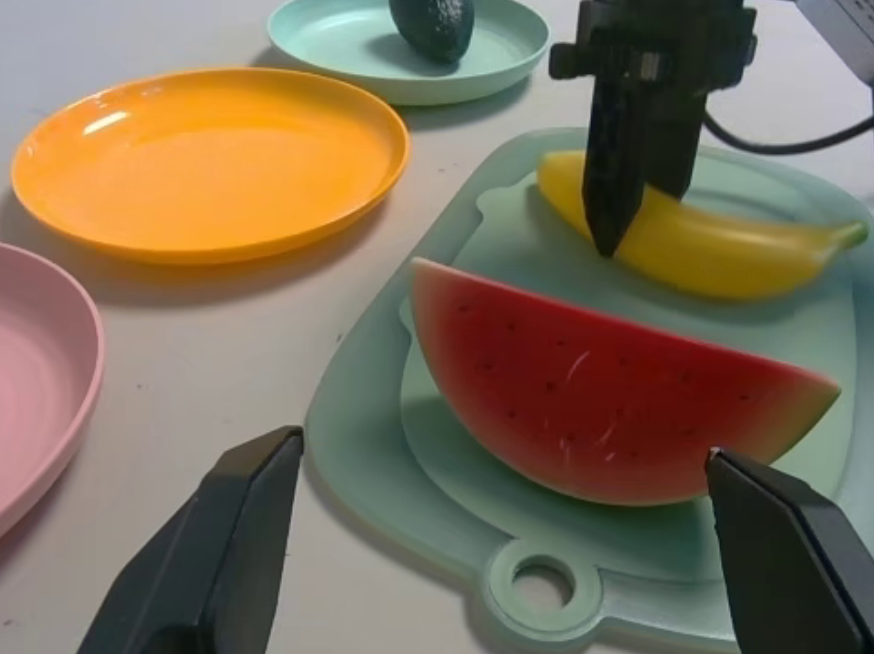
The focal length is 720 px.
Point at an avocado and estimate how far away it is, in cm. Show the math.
Pixel: (431, 15)
Edges: (397, 25), (473, 25)
Span in pixels = 473 - 397 = 76 px
True span ≈ 5.4 cm
Distance from the camera = focal length * true span / span in pixels = 720 * 5.4 / 76 = 51.2 cm
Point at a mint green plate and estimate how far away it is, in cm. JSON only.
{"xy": [338, 31], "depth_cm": 53.9}
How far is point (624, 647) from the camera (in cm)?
21.0
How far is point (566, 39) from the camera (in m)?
0.57
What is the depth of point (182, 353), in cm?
29.4
